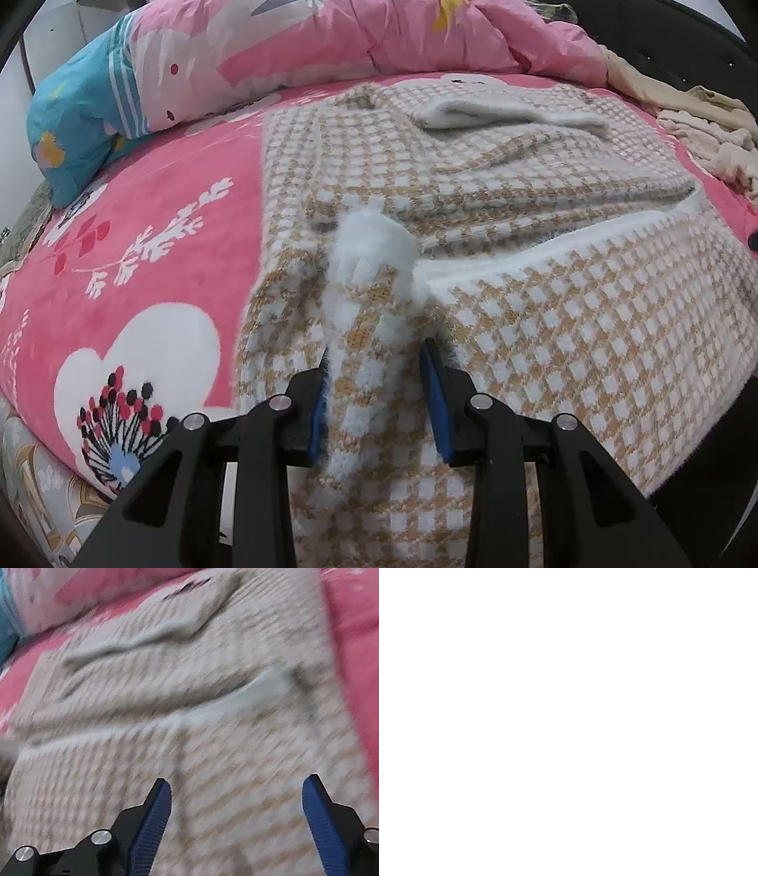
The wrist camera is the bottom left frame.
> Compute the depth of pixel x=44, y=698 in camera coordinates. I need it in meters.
0.336 meters.
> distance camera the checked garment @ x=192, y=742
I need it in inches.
7.4 inches.
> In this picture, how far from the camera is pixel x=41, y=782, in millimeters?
233 millimeters.
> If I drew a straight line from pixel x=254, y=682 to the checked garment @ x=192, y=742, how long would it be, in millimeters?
57 millimeters.
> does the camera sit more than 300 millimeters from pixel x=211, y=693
No.
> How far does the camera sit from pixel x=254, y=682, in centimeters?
18.0 centimeters.
